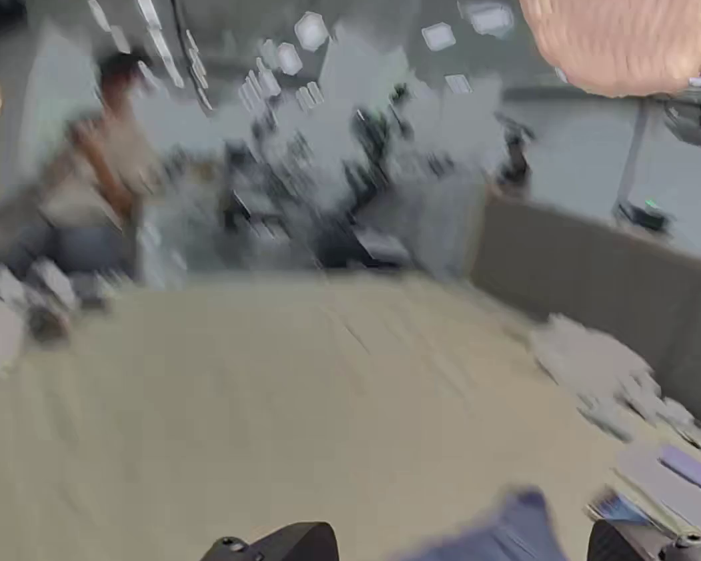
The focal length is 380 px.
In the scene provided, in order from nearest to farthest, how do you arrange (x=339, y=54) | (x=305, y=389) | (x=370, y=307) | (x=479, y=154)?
(x=305, y=389)
(x=370, y=307)
(x=479, y=154)
(x=339, y=54)

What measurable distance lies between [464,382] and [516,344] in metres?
0.287

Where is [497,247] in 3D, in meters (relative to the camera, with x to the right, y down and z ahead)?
(0.485, -0.121, 1.211)

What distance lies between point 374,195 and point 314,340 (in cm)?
225.0

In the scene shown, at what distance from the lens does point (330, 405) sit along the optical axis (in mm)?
546

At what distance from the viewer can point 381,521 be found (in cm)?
34.1

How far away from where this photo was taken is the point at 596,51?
3.499 ft

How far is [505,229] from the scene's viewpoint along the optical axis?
3.859ft

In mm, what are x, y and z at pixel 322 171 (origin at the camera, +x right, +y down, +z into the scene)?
(-349, -1205, 4167)

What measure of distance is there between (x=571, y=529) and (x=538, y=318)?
31.49 inches

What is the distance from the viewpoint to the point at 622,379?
0.633 m

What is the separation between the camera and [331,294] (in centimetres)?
105.8

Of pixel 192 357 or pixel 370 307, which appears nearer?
pixel 192 357

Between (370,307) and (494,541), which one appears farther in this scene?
(370,307)

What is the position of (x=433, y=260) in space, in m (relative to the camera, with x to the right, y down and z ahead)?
(0.762, -0.194, 3.464)

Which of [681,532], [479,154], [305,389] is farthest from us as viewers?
[479,154]

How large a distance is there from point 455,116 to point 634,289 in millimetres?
2906

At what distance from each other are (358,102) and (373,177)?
3.603 meters

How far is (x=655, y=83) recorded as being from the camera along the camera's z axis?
933 millimetres

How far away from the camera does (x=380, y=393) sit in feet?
1.932

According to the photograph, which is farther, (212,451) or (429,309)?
(429,309)

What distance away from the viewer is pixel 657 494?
348 millimetres

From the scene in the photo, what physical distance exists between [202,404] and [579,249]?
37.90 inches
